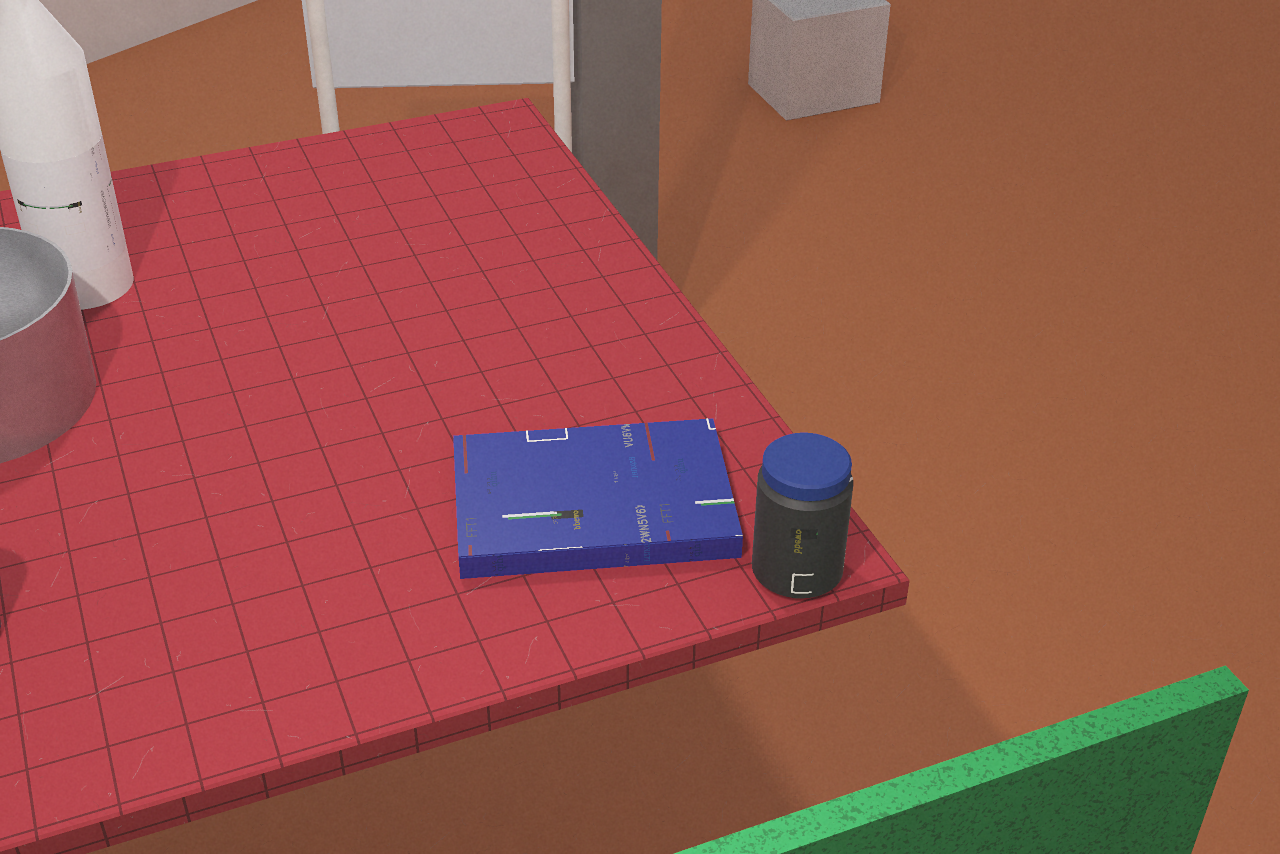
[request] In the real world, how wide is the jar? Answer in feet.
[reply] 0.2 feet
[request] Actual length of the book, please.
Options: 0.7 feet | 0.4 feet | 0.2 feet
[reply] 0.7 feet
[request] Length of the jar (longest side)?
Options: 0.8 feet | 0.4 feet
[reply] 0.4 feet
